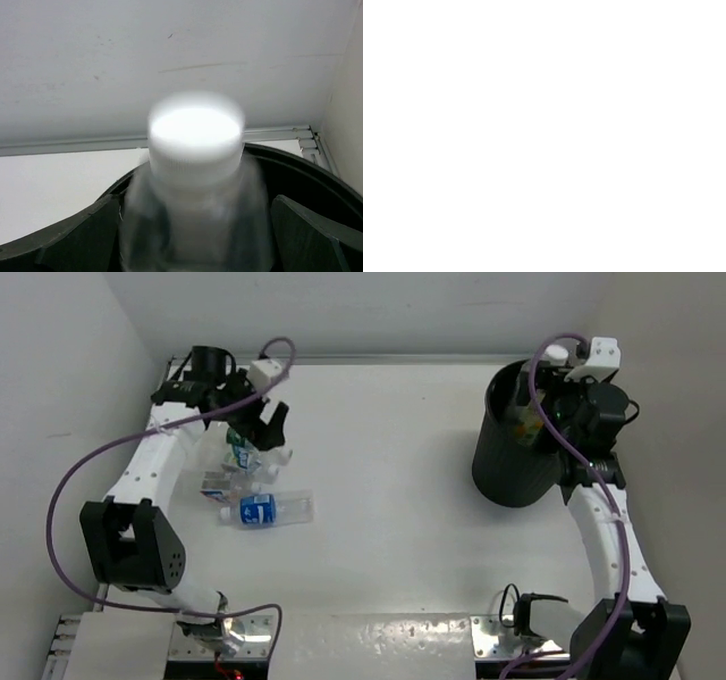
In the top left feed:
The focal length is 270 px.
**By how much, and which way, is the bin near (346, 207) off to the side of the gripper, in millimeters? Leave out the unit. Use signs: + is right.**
115

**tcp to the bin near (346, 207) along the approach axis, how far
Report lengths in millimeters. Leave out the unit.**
25

